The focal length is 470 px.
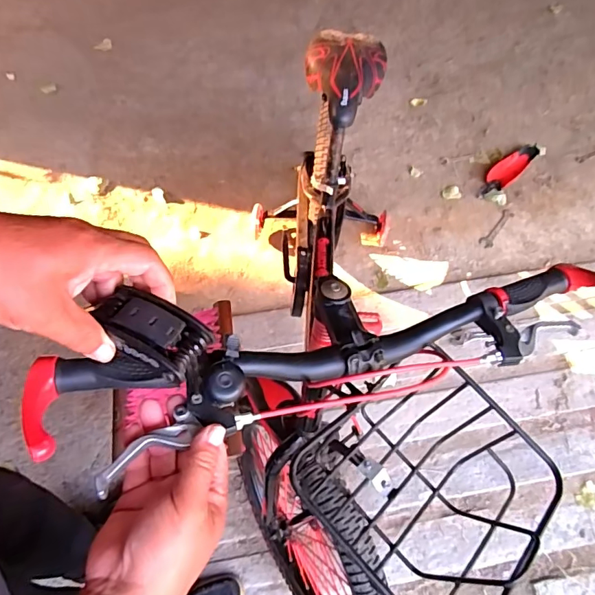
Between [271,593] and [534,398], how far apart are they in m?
0.796

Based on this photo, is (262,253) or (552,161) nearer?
(262,253)

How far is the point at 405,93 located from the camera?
1675 mm

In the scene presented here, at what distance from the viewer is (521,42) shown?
70.39 inches

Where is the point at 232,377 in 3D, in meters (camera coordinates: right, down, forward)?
(-0.051, 0.063, 0.368)

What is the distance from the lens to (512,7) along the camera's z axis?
1828 mm

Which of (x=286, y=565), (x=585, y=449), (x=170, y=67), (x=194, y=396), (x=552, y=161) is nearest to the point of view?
(x=194, y=396)

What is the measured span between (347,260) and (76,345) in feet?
3.829

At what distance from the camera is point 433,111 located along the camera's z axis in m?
1.648

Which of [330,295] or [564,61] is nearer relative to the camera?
[330,295]

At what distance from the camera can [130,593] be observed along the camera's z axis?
0.936ft

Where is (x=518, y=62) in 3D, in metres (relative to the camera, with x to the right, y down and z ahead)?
(0.829, -0.883, 1.755)

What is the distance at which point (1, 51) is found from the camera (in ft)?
5.632

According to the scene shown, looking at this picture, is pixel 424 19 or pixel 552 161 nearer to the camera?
pixel 552 161

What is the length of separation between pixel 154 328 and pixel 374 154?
136.4 cm

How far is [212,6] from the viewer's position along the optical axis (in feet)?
5.878

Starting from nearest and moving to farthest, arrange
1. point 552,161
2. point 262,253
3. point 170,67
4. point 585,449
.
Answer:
1. point 585,449
2. point 262,253
3. point 552,161
4. point 170,67

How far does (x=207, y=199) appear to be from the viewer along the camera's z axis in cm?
154.0

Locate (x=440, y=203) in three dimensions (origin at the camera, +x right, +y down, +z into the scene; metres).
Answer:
(0.454, -0.299, 1.480)

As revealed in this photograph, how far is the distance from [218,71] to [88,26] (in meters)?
0.569

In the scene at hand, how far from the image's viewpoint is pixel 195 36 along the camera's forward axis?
1.763m

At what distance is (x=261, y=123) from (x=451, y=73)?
74.2cm

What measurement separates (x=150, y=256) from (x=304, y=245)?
72.9 cm
